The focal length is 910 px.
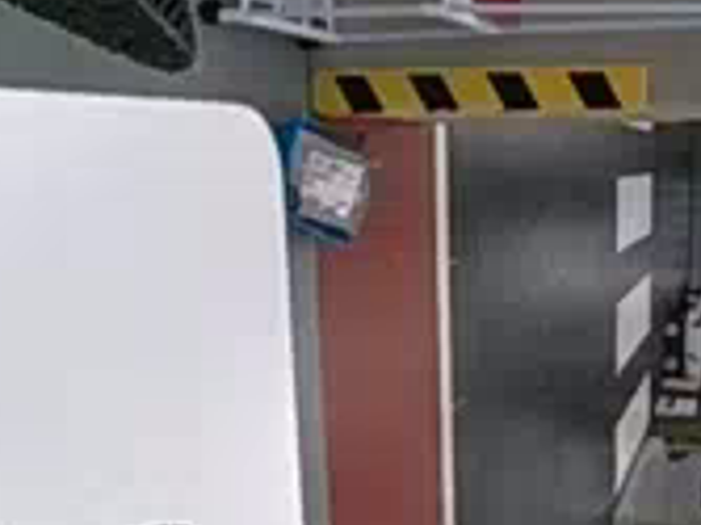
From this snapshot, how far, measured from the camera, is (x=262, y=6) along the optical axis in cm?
193.7

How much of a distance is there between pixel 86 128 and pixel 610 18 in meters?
1.72

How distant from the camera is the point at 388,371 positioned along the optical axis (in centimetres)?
280.1

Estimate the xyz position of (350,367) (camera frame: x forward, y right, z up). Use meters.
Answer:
(2.568, 0.012, -0.291)

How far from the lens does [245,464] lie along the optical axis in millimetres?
493

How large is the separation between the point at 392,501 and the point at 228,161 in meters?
2.50

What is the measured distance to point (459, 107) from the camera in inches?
82.91

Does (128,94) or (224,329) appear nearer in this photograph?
(224,329)

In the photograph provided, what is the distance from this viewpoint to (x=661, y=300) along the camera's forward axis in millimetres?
8993

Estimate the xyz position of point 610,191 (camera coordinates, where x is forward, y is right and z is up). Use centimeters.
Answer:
(621.0, 182.8, 50.8)

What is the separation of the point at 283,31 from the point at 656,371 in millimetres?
7481

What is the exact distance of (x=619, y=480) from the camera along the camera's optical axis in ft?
22.19

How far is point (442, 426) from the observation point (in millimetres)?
3178

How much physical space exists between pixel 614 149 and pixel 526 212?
2398 millimetres

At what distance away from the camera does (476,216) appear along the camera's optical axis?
139.14 inches

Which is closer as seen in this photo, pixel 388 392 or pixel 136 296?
pixel 136 296

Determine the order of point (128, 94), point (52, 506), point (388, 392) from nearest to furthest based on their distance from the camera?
point (52, 506) < point (128, 94) < point (388, 392)

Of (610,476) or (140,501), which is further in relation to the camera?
(610,476)

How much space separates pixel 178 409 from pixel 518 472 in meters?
3.89

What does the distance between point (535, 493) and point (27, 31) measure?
3.54 m

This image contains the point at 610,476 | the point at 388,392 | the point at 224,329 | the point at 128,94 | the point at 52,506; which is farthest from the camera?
the point at 610,476

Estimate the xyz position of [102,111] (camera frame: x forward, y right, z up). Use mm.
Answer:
(400, -96, 61)

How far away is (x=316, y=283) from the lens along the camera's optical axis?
237.6cm
